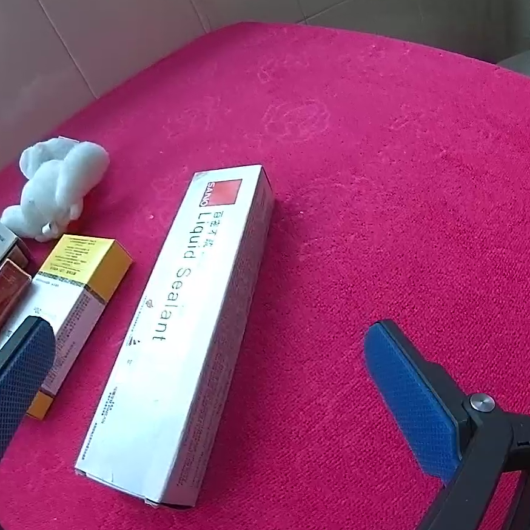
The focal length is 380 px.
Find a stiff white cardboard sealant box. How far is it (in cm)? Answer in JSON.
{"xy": [184, 328], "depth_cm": 15.3}
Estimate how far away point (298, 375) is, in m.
0.144
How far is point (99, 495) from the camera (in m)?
0.132
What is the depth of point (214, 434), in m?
0.137
